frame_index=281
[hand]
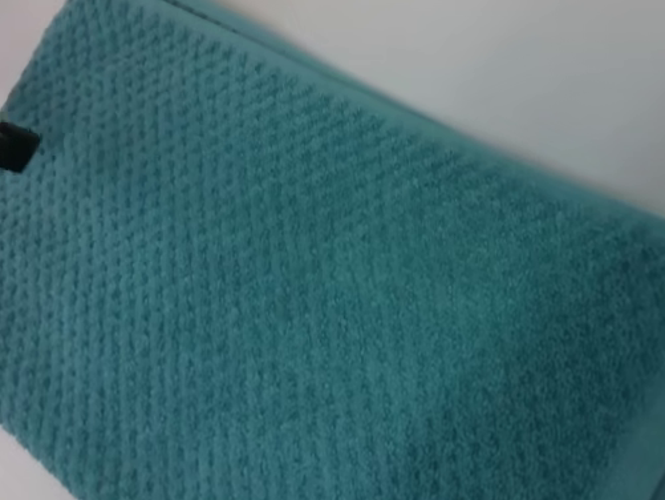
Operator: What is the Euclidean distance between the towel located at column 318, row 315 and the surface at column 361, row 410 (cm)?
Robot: 3.6
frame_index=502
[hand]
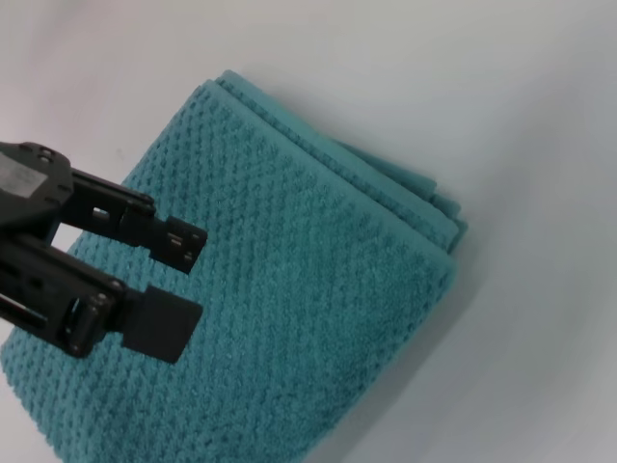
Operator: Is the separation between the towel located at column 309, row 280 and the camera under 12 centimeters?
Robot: Nope
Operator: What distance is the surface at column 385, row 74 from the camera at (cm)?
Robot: 29.2
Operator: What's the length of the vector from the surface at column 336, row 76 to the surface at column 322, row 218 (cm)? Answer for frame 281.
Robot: 5.2
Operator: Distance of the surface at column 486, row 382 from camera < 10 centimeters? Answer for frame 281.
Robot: Nope
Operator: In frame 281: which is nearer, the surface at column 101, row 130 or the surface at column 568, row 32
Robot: surface at column 568, row 32
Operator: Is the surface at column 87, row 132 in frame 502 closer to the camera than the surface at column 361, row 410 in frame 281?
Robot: Nope
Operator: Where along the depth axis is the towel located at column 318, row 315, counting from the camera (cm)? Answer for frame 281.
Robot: 28.4
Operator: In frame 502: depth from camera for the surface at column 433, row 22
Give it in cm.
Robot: 29.3
